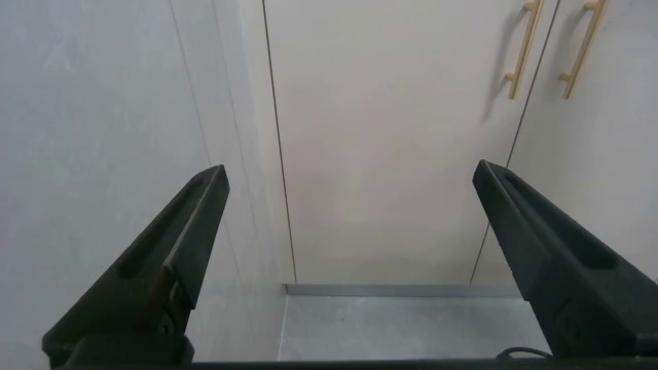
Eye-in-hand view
depth of the spot at pixel x=377, y=102 (inches): 22
the spot at pixel x=277, y=262 z-depth (inches): 31
the spot at pixel x=402, y=24 z distance from camera (inches): 19
farther item, the spot at pixel x=375, y=229 vs the spot at pixel x=306, y=74: spot at pixel x=375, y=229
est. distance the spot at pixel x=402, y=24 to the spot at pixel x=277, y=262 (inches): 22
the spot at pixel x=582, y=217 distance to camera (inches): 29
the spot at pixel x=480, y=304 z distance from camera (inches): 36
